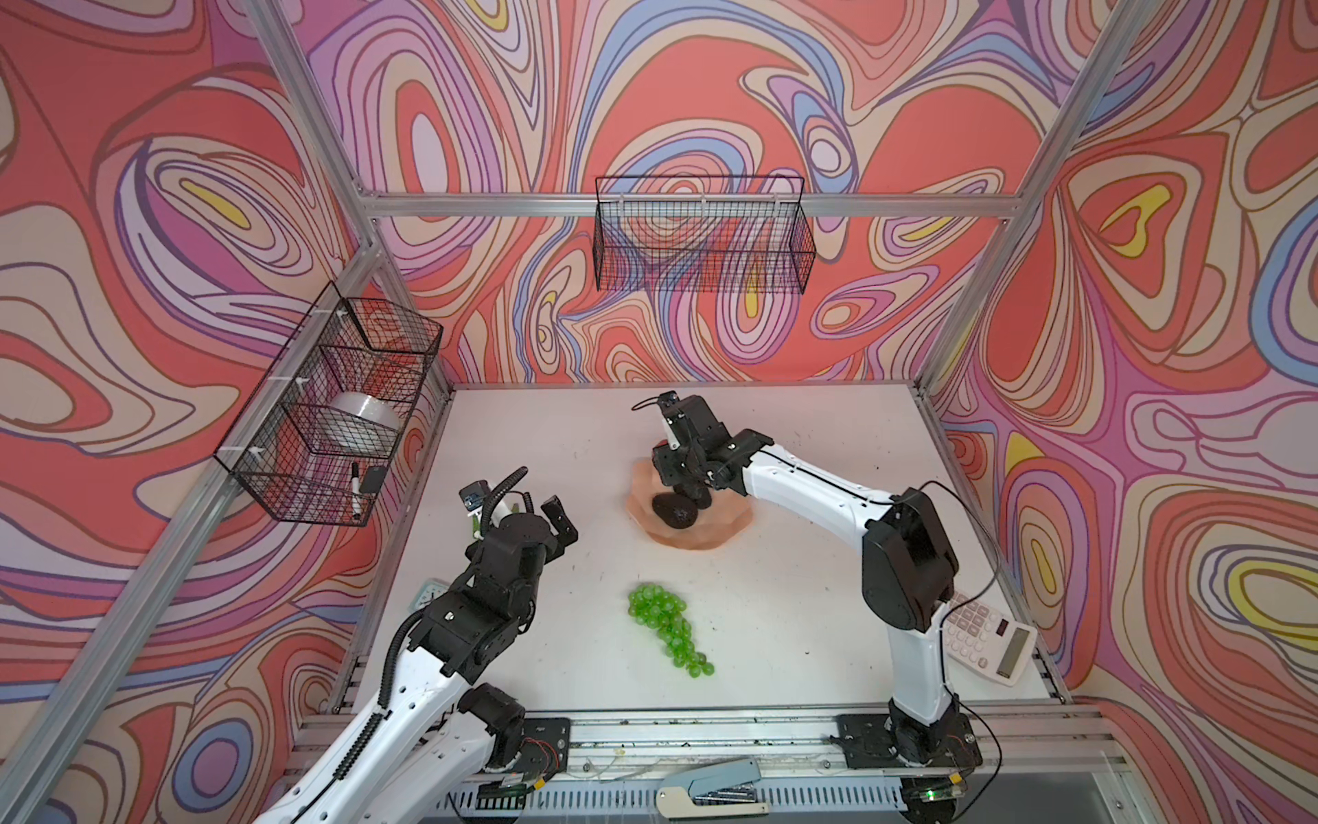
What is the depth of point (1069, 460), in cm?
82.9
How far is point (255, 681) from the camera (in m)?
0.690
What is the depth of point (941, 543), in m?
0.539
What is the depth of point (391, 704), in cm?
45.8
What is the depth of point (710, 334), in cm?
117.9
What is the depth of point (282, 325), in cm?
73.8
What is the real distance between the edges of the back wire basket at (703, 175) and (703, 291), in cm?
23.3
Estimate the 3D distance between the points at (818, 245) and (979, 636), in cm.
76.7
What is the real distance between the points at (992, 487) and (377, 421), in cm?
113.7
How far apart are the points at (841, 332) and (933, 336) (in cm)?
22.0
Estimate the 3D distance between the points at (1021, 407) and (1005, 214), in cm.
36.0
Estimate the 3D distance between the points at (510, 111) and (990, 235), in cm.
92.3
